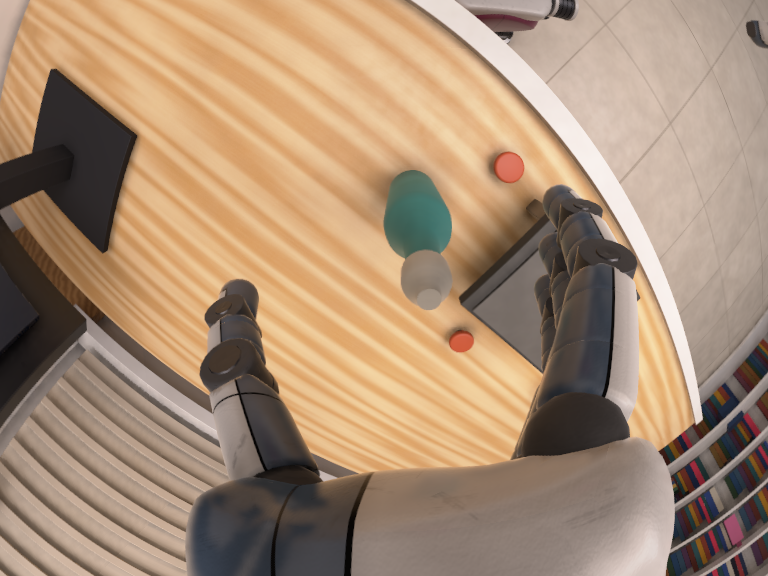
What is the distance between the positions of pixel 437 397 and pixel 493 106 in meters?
0.55

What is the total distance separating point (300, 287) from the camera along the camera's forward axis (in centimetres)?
50.8

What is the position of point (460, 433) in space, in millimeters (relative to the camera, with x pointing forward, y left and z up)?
(689, -188, -357)

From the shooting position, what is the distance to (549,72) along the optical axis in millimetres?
944

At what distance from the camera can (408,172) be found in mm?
388

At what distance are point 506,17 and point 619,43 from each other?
0.95 metres

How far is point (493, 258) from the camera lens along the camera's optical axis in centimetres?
46.4

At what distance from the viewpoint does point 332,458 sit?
0.78m

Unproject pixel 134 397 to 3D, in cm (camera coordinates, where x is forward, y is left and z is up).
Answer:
(69.8, 76.9, -33.8)

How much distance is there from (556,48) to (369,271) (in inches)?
50.79

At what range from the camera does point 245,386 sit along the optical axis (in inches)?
3.13

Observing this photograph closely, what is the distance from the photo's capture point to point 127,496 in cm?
48.6

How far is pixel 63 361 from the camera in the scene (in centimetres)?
62.7

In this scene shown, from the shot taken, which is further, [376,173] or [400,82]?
[376,173]

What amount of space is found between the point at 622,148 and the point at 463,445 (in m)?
1.44

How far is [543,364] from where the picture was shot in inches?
4.15

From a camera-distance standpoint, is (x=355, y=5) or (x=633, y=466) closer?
(x=633, y=466)

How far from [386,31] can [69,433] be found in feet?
3.75

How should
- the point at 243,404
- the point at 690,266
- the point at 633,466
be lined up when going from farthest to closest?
1. the point at 690,266
2. the point at 243,404
3. the point at 633,466

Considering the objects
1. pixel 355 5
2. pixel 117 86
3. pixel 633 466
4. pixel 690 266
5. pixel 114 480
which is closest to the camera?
pixel 633 466

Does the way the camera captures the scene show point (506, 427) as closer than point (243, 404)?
No

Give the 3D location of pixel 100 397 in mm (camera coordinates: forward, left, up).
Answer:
(606, 841, -325)

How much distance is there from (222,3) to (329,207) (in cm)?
38.1
